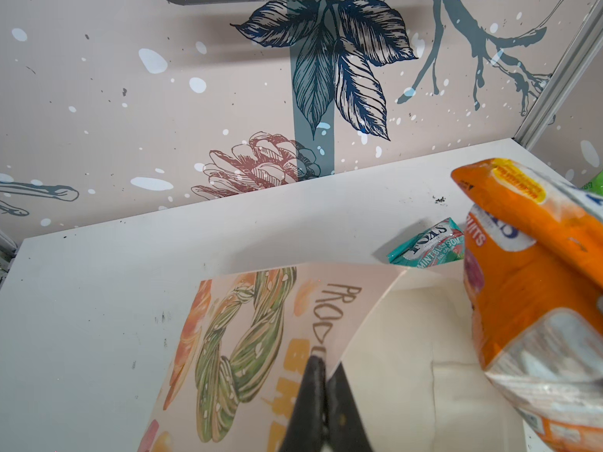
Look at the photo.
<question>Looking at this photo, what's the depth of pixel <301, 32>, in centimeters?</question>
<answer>40.8 centimeters</answer>
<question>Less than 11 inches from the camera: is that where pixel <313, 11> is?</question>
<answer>no</answer>
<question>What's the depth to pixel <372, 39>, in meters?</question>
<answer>0.438 meters</answer>
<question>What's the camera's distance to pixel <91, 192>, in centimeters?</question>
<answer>49.3 centimeters</answer>
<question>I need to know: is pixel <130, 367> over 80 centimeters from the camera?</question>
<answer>no</answer>
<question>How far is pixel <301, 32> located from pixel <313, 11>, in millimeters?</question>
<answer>31 millimeters</answer>
